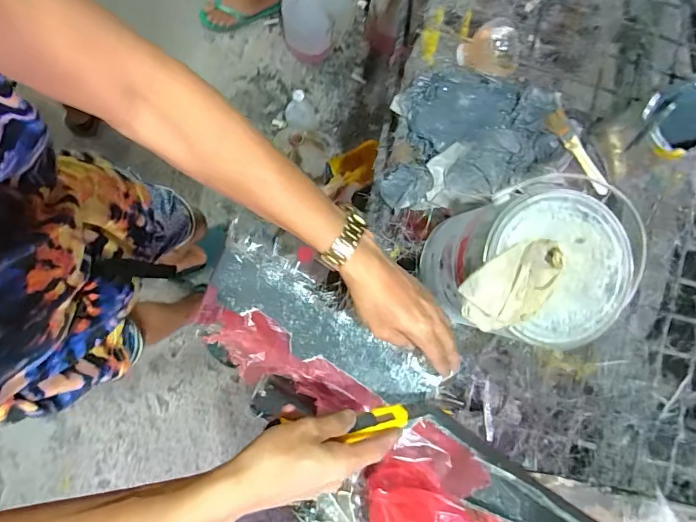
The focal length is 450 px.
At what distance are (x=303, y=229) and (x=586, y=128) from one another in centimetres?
51.0

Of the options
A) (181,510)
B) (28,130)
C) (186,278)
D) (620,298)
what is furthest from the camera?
(186,278)

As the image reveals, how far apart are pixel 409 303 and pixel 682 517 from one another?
58.6cm

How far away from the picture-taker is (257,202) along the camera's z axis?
1.219 ft

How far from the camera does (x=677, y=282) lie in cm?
67.8

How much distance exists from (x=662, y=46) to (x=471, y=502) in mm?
729

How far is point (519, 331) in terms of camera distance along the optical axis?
1.466ft

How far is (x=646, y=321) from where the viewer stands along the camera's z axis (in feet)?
2.20

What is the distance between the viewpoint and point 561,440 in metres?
0.66

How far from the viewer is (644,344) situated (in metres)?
0.67

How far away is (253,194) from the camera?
366mm

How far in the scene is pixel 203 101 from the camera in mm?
332

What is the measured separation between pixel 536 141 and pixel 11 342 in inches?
26.11

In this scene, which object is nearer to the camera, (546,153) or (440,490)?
(440,490)

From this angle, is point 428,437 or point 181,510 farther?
point 428,437

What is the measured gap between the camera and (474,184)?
0.65 m

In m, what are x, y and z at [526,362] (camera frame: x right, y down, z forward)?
(0.266, 0.151, 0.661)

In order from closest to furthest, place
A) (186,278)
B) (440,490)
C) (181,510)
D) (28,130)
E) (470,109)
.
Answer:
1. (181,510)
2. (28,130)
3. (440,490)
4. (470,109)
5. (186,278)

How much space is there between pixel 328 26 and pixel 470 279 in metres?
1.05

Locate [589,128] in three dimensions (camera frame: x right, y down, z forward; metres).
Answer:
(0.356, -0.195, 0.657)

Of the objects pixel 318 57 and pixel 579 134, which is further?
pixel 318 57

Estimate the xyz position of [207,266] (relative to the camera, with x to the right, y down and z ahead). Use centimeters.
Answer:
(-40.2, 1.5, 127.5)

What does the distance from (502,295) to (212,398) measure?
42.29 inches
